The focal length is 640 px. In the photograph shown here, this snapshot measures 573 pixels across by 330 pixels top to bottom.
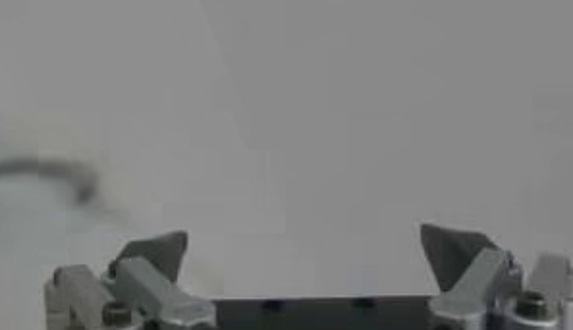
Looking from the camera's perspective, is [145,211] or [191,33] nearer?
[191,33]

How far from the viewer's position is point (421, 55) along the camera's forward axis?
358mm

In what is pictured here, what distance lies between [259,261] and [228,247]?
0.081 ft

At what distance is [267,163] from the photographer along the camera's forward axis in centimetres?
41.8

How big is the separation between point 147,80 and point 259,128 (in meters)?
0.089

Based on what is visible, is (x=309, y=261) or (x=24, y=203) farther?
(x=24, y=203)

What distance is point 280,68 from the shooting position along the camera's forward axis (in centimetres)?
39.1

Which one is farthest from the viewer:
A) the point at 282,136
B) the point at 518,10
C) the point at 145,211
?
the point at 145,211

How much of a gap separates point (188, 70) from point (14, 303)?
184 millimetres

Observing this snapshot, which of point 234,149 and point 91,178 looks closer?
point 234,149

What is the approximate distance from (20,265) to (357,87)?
0.256m

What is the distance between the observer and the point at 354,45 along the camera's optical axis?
36.8 cm

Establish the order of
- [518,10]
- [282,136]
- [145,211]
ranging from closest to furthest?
[518,10] < [282,136] < [145,211]

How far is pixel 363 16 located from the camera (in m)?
0.361

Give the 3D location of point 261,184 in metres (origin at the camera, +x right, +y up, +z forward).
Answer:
(-0.017, -0.012, 0.425)

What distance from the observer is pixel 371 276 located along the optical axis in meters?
0.419

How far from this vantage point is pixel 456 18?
0.346m

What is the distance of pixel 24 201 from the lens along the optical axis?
49.1 centimetres

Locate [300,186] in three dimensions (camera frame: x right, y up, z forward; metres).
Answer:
(0.009, -0.013, 0.414)

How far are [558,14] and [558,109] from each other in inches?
2.06

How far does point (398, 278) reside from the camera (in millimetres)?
415

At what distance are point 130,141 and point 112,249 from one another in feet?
0.263

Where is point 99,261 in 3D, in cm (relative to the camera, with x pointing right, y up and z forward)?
(-13.3, -6.7, 45.9)
